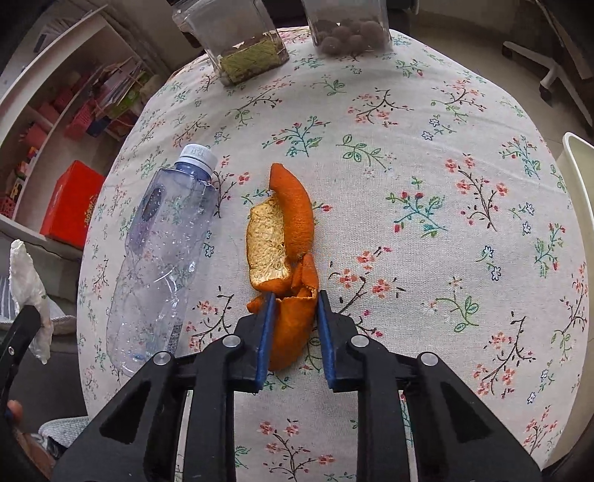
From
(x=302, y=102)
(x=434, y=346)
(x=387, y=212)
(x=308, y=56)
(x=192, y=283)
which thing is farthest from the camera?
(x=308, y=56)

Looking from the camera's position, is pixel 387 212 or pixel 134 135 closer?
pixel 387 212

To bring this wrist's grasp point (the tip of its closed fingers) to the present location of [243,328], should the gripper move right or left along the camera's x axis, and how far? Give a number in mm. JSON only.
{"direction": "left", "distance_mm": 24}

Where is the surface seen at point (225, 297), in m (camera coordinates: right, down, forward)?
(-0.049, 0.038, 0.149)

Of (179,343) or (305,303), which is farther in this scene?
(179,343)

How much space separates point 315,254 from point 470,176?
124mm

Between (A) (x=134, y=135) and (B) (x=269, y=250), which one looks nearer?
(B) (x=269, y=250)

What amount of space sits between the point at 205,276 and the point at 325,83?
0.20 metres

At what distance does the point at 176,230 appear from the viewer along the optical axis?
145 millimetres

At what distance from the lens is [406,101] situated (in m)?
0.15

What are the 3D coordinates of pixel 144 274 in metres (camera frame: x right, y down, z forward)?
(-0.105, 0.022, 0.132)

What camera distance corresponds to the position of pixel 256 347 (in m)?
0.08

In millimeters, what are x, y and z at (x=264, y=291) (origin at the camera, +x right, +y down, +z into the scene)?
(-19, 28, 127)

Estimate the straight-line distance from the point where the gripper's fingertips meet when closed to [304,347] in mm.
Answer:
26

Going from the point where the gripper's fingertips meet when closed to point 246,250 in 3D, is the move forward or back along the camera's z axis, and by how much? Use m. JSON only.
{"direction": "forward", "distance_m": 0.025}

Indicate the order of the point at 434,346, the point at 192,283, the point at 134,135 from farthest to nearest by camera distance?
the point at 134,135, the point at 192,283, the point at 434,346

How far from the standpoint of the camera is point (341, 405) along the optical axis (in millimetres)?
106

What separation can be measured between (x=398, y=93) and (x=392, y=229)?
0.13 metres

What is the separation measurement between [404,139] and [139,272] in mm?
211

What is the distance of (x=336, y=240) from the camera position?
5.41 inches

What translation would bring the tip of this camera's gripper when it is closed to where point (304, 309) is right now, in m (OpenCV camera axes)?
(0.003, -0.003, -0.018)

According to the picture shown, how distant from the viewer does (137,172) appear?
242mm

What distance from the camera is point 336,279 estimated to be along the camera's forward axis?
13.0 centimetres

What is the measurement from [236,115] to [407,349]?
245 millimetres

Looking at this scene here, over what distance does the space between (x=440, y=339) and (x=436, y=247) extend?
0.176 feet

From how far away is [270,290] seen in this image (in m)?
0.12

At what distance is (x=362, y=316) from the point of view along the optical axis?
120 millimetres
